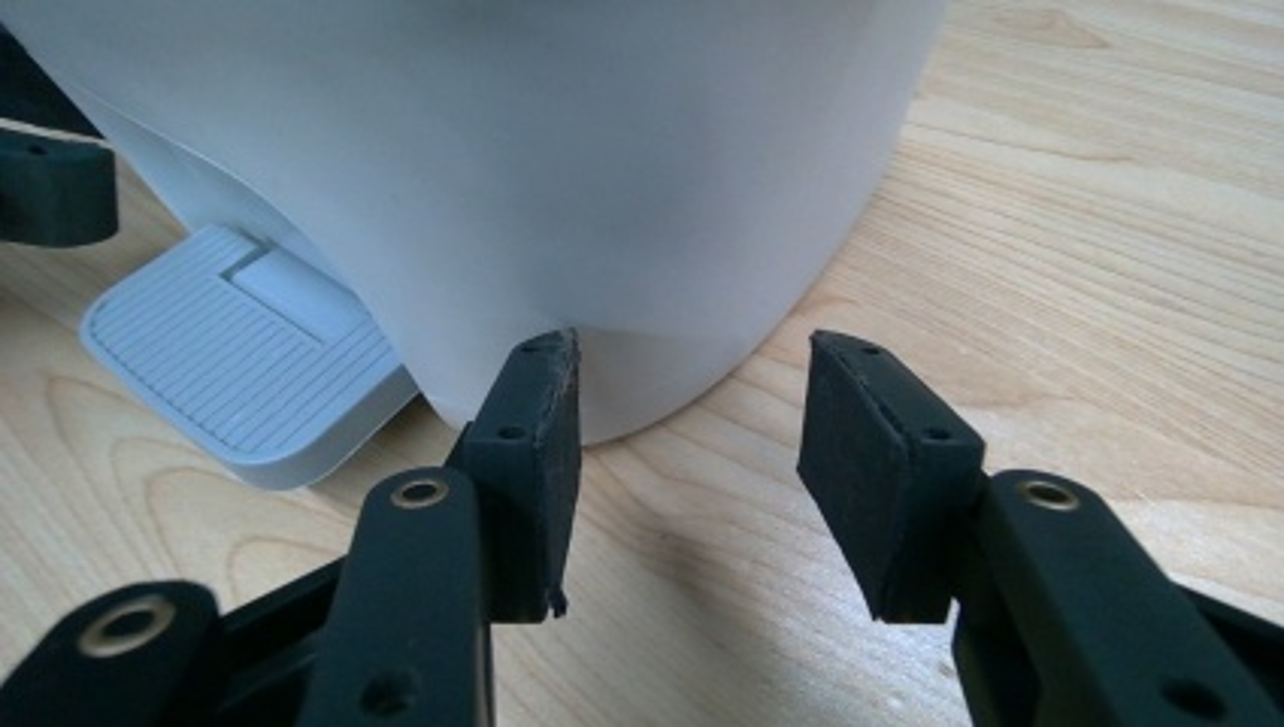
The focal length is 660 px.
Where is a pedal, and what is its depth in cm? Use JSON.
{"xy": [228, 355], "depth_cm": 13.2}
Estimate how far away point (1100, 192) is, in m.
0.188
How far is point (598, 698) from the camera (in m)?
0.120
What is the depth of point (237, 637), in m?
0.060
